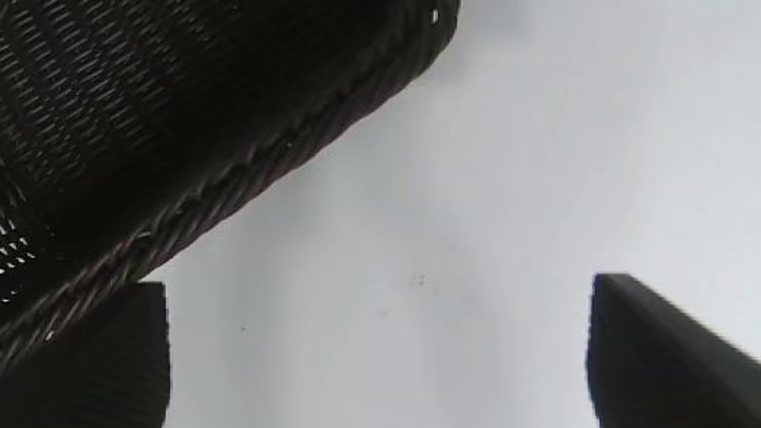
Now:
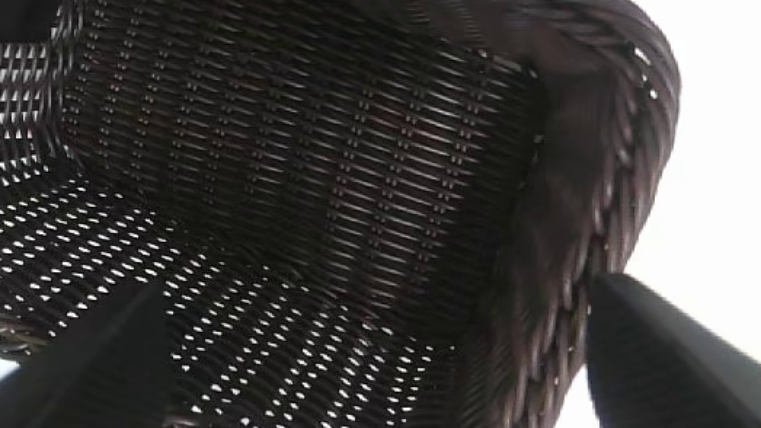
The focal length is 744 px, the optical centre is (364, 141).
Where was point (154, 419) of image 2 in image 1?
on the gripper
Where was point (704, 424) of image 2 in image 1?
on the gripper
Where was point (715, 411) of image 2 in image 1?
on the gripper
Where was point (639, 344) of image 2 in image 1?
on the gripper
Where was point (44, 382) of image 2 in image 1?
on the gripper
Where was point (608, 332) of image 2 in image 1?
on the gripper
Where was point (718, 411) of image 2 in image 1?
on the gripper
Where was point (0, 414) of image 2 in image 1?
on the gripper
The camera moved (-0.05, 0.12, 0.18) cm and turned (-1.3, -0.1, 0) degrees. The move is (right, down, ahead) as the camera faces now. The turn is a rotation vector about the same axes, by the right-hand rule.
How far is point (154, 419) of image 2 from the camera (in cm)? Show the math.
Same point in image 1: it moves with the camera, so can't triangulate
Estimated depth ~ 11.4 cm
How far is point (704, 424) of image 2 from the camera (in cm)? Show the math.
Same point in image 1: it moves with the camera, so can't triangulate
Estimated depth ~ 8.6 cm
